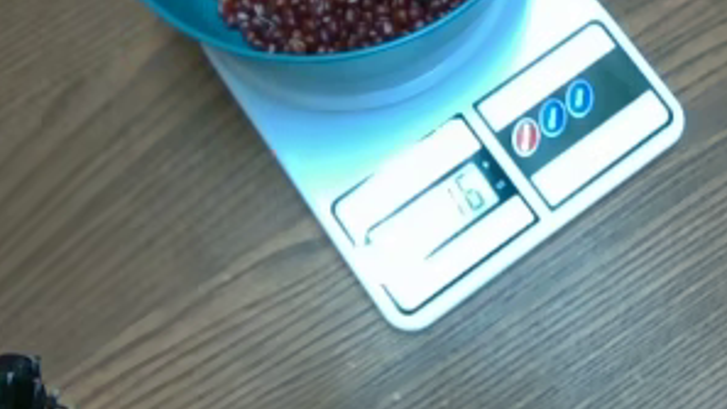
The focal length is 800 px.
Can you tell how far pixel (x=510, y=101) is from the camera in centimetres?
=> 33.0 cm, roughly.
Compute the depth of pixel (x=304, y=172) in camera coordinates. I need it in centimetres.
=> Approximately 33.5 cm.
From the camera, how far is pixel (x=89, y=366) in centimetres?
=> Pixel (x=89, y=366) sits about 35.4 cm away.
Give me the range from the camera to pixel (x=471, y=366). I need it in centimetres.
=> 33.1 cm from the camera.
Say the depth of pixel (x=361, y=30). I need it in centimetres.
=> 31.5 cm or so.
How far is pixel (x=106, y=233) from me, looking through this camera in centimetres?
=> Estimated at 36.6 cm.
